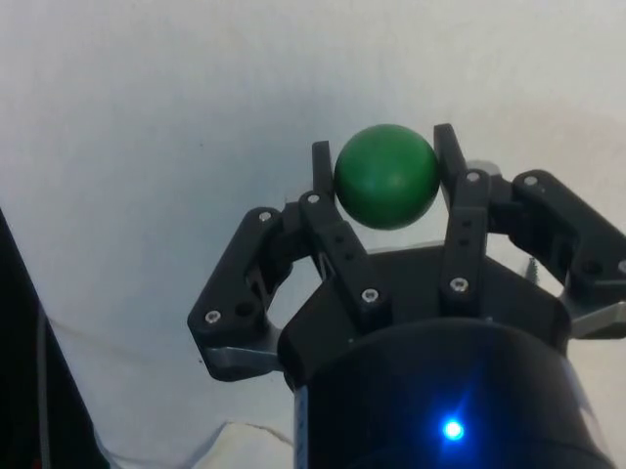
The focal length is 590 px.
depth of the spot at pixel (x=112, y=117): 37.7 cm
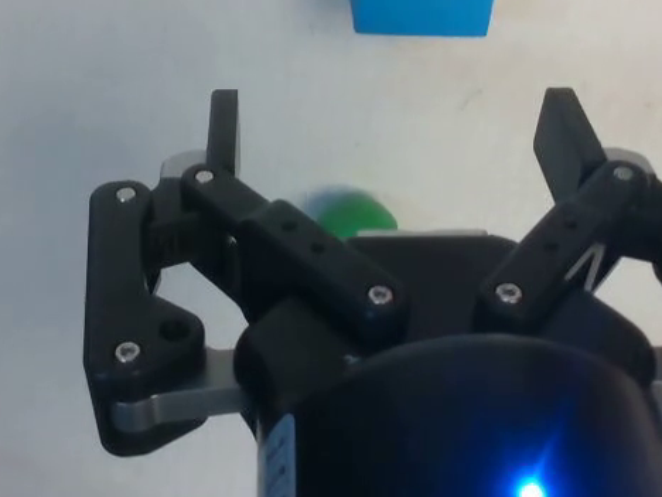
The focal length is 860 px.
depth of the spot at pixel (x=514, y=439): 10.7 cm
